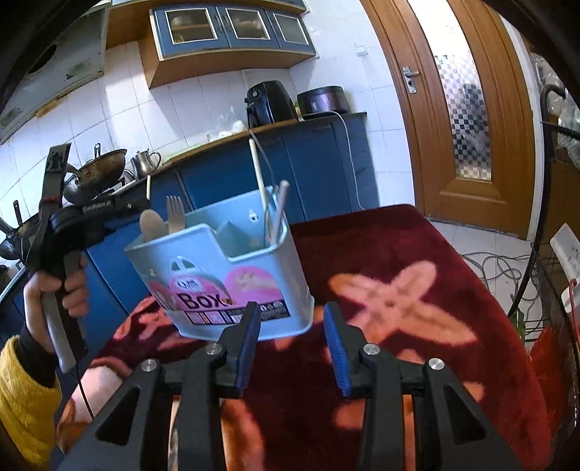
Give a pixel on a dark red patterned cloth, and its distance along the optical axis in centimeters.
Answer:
(417, 254), 26.6 centimeters

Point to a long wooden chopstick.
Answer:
(258, 178)

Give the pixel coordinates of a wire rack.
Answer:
(558,203)

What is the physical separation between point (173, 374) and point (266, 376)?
131 millimetres

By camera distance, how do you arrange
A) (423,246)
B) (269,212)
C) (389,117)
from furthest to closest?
(389,117) → (423,246) → (269,212)

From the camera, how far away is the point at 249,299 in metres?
0.201

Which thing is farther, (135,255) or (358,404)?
(135,255)

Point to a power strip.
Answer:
(566, 250)

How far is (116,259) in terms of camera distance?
521mm

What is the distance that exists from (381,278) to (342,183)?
3.434 ft

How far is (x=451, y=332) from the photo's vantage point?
15.1 cm

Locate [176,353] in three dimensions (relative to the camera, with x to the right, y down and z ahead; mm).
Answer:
(-142, 128, 230)

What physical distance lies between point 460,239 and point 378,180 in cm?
70.9

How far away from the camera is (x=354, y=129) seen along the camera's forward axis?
3.921ft

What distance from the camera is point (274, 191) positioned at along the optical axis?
0.651 ft

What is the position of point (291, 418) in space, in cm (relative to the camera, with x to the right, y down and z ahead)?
(0.1, 12.8, 13.6)

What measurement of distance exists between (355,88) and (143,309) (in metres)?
1.605

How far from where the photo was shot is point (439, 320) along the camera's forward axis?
16.9 centimetres

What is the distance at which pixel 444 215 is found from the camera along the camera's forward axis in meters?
1.217

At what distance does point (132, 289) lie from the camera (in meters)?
0.568

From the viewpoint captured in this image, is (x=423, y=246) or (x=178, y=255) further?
(x=423, y=246)

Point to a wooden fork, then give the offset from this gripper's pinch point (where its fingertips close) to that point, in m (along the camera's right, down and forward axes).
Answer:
[176,214], offset (-0.130, -0.079, 0.097)

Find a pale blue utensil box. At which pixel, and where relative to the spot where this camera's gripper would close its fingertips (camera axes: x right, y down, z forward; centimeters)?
(232, 275), offset (-5.1, -1.5, 5.8)
